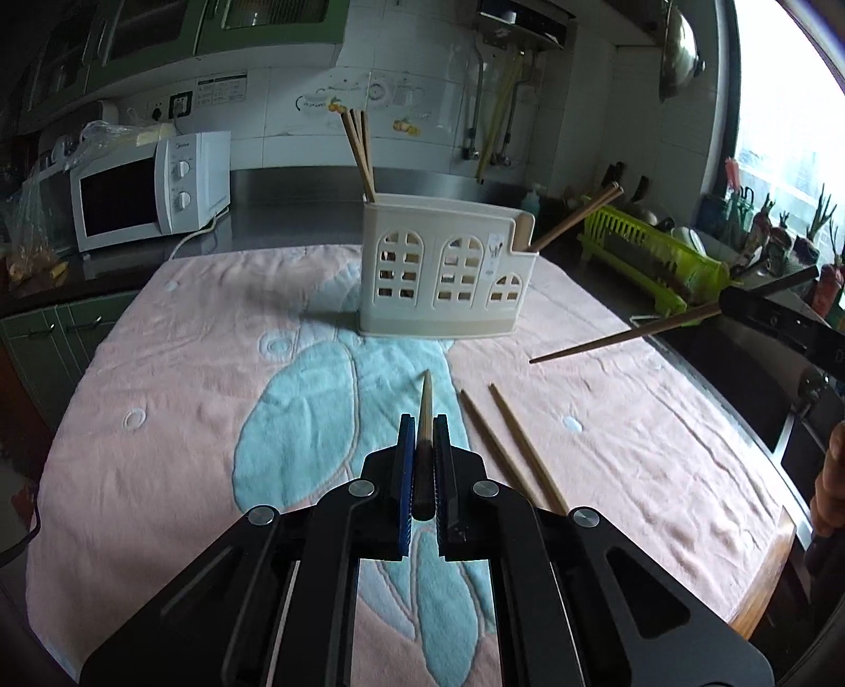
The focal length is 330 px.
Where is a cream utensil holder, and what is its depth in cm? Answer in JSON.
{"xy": [449, 275], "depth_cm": 32.5}
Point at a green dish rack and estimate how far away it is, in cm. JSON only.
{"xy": [655, 253], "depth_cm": 61.2}
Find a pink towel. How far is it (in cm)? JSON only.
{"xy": [185, 370], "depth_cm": 25.4}
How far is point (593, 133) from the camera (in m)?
0.951
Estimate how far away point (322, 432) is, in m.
0.237
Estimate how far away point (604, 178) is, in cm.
101.0
